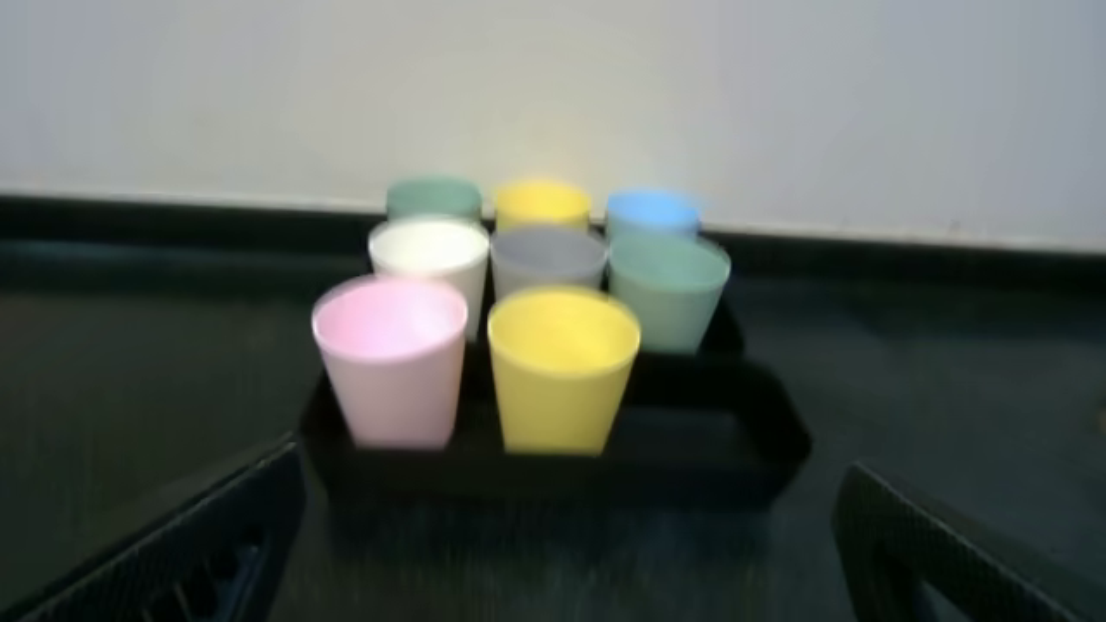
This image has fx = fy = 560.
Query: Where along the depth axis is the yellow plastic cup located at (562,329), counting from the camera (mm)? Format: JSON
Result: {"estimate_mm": 315}
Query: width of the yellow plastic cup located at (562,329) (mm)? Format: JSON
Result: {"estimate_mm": 64}
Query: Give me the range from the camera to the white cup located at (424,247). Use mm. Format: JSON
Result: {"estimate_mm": 376}
